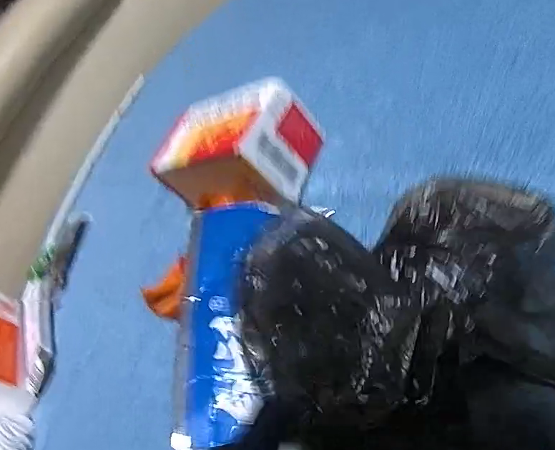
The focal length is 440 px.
lens-to-spot at pixel <521, 333> distance (cm) = 8.1
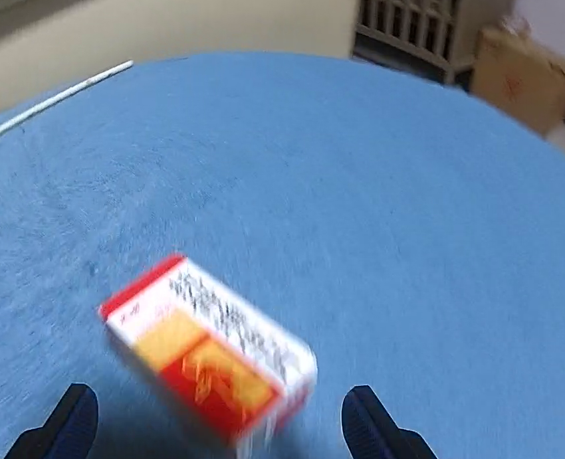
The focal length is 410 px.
lens-to-spot at pixel <365, 129> distance (cm) = 35.0
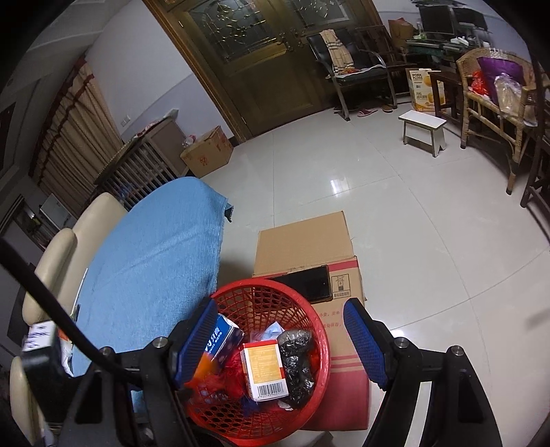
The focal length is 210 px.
lens-to-spot at pixel <108, 279> distance (cm) = 46.5
